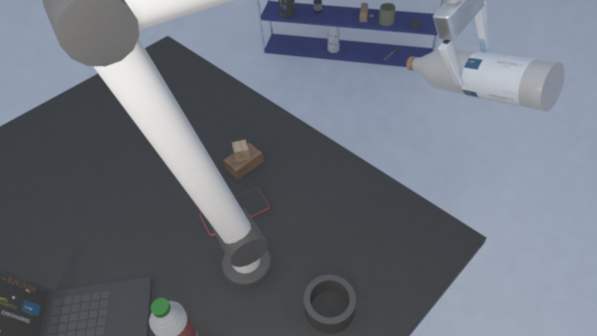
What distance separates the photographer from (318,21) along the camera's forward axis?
235.5 centimetres

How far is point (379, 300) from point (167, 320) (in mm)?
411

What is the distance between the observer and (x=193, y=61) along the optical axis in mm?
1486

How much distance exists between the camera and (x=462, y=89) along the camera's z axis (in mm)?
929

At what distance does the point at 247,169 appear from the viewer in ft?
3.822

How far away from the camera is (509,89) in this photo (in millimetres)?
849

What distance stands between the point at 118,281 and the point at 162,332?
0.235 m

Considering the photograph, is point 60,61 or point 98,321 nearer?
point 98,321

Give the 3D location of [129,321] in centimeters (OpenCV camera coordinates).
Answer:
(-33.3, 30.3, 92.3)

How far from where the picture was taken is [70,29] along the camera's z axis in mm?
448

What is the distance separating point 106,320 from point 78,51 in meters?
0.643

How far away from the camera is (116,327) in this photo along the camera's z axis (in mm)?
917

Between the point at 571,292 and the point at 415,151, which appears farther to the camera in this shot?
the point at 415,151

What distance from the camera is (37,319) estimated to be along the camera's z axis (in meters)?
0.914

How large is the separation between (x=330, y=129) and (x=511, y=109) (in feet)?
2.821

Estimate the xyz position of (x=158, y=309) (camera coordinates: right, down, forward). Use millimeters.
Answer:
(-234, 236, 783)

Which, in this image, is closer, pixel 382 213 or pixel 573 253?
pixel 382 213
